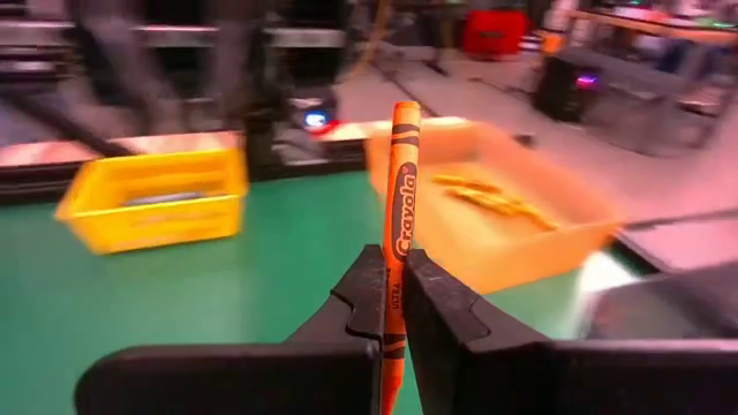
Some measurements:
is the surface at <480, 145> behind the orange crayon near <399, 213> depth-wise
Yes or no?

yes

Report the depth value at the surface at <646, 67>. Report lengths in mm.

2768

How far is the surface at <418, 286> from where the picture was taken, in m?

0.084

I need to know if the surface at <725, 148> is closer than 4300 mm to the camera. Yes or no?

yes

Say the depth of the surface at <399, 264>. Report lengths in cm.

10.0

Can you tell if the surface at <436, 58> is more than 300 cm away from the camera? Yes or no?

yes

